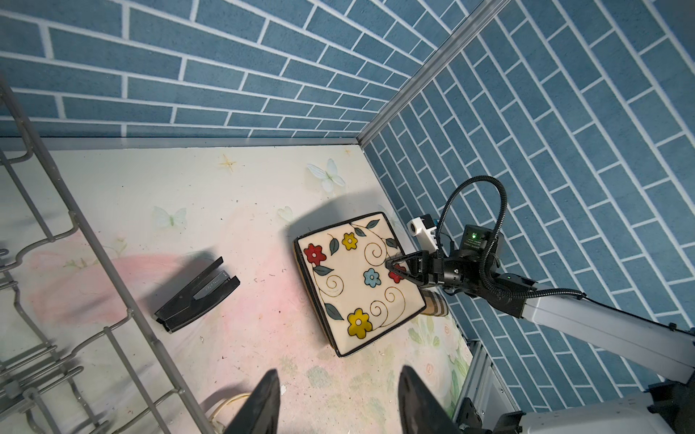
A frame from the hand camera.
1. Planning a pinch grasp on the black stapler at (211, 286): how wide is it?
Something like 1.7 in.
